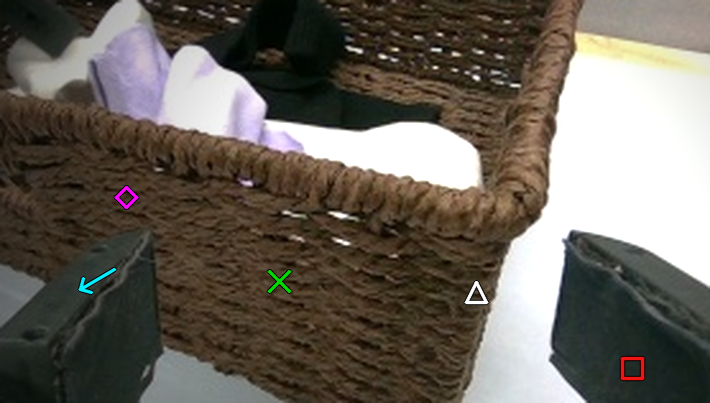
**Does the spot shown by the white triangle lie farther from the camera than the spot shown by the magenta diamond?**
no

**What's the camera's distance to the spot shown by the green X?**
It's about 0.158 m away.

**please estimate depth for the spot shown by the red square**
Looks like 0.079 m.

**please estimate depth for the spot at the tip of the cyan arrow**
0.072 m.

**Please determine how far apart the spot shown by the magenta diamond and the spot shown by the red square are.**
The distance is about 0.133 m.

